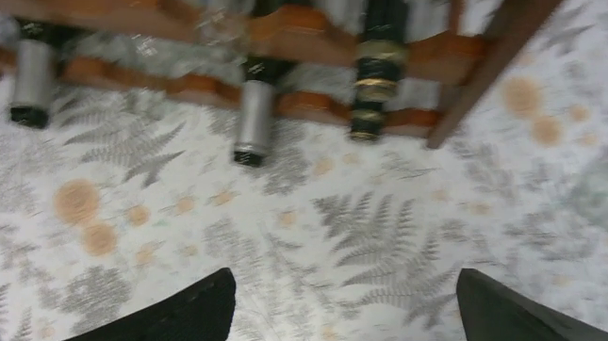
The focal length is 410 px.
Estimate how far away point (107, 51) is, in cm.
36.2
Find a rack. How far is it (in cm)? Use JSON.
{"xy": [464, 61], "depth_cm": 24.2}
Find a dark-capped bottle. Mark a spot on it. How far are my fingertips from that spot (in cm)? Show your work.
Where the fingertips would meet: pixel (347, 276), depth: about 14.9 cm
Dark-capped bottle: pixel (377, 85), depth: about 23.3 cm
Forward = object depth - fingertip depth = 23.3 - 14.9 = 8.4 cm
Right of the fingertips: about 1.7 cm
Down from the fingertips: about -9.9 cm
Straight-line distance = sqrt(forward^2 + right^2 + down^2) = sqrt(8.4^2 + 1.7^2 + (-9.9)^2) = 13.1 cm
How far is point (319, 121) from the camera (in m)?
0.373
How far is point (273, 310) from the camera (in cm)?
36.3
